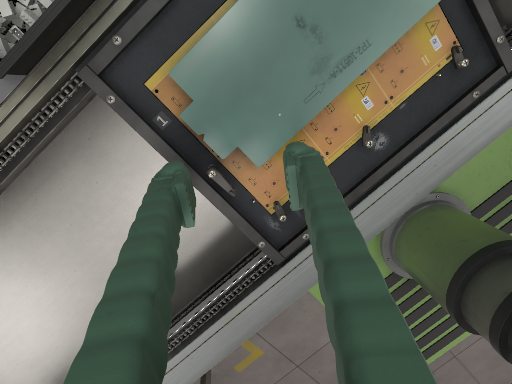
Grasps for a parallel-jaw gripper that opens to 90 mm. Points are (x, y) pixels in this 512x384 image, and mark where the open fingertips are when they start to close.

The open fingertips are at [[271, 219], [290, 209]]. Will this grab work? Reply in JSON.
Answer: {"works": true}

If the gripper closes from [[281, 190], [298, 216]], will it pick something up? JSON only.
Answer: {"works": false, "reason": "misses"}

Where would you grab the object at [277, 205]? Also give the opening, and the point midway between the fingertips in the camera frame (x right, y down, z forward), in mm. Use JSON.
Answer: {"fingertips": [[265, 216], [292, 203]], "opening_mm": 31, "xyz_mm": [23, 18, 311]}

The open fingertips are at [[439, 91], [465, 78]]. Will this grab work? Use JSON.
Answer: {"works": false, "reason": "misses"}

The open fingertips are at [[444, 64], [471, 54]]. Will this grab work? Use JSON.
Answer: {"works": true}

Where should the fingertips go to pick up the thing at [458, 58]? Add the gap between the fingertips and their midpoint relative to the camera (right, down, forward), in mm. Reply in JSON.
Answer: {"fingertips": [[440, 68], [474, 45]], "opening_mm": 35, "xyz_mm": [186, -124, 283]}

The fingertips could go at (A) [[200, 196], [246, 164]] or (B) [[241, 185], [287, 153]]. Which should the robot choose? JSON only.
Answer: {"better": "A", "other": "misses"}

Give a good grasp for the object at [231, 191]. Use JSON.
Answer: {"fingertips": [[208, 188], [234, 168]]}

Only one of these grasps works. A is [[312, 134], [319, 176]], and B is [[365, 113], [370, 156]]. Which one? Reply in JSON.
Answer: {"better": "B", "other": "misses"}

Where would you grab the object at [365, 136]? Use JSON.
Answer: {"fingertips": [[357, 158], [377, 113]]}

